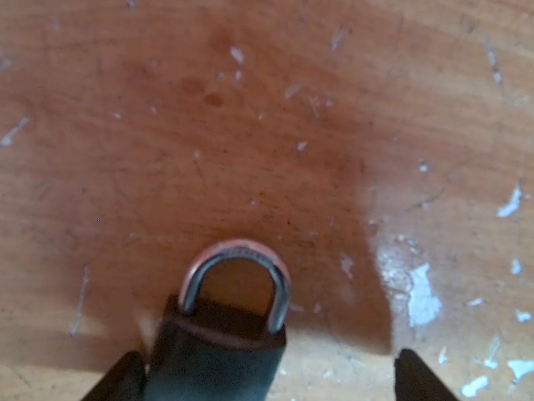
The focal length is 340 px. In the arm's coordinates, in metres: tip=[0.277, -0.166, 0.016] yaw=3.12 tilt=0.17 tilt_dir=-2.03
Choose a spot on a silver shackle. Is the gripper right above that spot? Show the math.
Silver shackle: at (235, 282)
Spot straight below the gripper: (264, 370)
Gap right in the picture ≈ -0.008 m
Gap up in the picture ≈ 0.024 m
Picture right, in the arm's axes = (cos(yaw), sin(yaw)) = (cos(3.12), sin(3.12)) = (-1.000, 0.022)
Picture up, in the arm's axes = (-sin(yaw), cos(yaw)) = (-0.022, -1.000)
Move = gap right · picture right + gap up · picture up = -0.008 · (-1.000, 0.022) + 0.024 · (-0.022, -1.000) = (0.007, -0.024) m
Goal = tip + move = (0.277, -0.166) + (0.007, -0.024) = (0.284, -0.190) m
Distance to move = √(0.007² + (-0.024)²) = 0.025 m
Lined up (within 0.02 m)? 0.025 ≥ 0.02, so no
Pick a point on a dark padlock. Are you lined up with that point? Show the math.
Dark padlock: at (215, 370)
Spot straight below the gripper: (264, 370)
Gap right in the picture ≈ -0.012 m
Gap up in the picture ≈ 0.009 m
Picture right, in the arm's axes = (cos(yaw), sin(yaw)) = (cos(3.12), sin(3.12)) = (-1.000, 0.022)
Picture up, in the arm's axes = (-sin(yaw), cos(yaw)) = (-0.022, -1.000)
Move = gap right · picture right + gap up · picture up = -0.012 · (-1.000, 0.022) + 0.009 · (-0.022, -1.000) = (0.012, -0.009) m
Goal = tip + move = (0.277, -0.166) + (0.012, -0.009) = (0.289, -0.175) m
Distance to move = √(0.012² + (-0.009)²) = 0.015 m
Lined up (within 0.02 m)? 0.015 < 0.02, so yes
